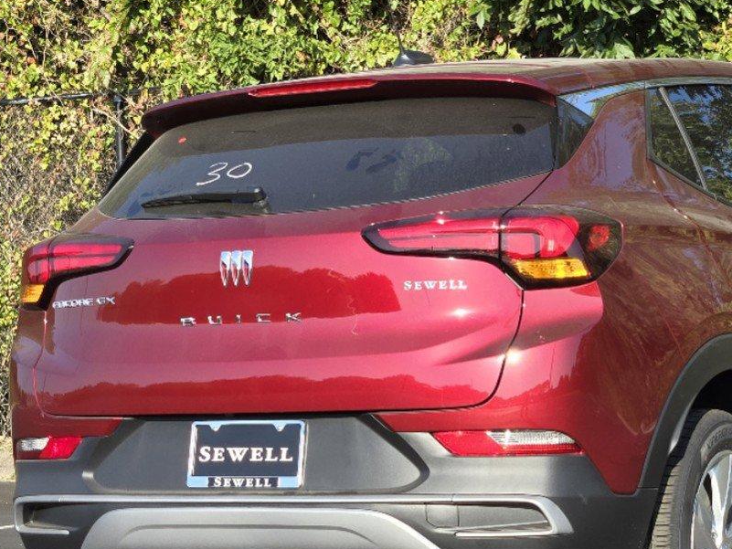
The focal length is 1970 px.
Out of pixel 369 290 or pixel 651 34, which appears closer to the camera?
pixel 369 290

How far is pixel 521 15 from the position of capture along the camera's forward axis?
14.2 metres

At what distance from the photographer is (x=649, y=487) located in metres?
5.09

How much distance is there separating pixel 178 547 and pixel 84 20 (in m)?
13.7

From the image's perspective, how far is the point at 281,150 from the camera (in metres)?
5.49

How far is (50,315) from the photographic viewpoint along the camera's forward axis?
5.60 meters

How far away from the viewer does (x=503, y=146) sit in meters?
5.24

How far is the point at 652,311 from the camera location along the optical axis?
16.8ft

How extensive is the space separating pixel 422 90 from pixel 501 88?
22 centimetres

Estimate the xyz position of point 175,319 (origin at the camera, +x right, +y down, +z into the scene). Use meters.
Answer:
(-0.51, 0.12, 5.30)

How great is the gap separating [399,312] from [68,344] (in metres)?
1.05

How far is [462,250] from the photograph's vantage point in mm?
4942

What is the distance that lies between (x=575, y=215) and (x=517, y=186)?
0.20 m

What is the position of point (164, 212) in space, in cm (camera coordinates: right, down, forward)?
(-56, -17, 555)

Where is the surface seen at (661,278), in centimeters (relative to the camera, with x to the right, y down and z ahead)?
(78, 1, 520)

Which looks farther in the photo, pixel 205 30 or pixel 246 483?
pixel 205 30

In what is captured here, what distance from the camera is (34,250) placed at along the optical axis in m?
5.65

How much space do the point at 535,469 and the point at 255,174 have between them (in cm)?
120

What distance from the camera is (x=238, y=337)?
5194mm

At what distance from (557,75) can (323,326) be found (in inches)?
38.9

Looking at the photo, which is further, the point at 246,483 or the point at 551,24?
the point at 551,24
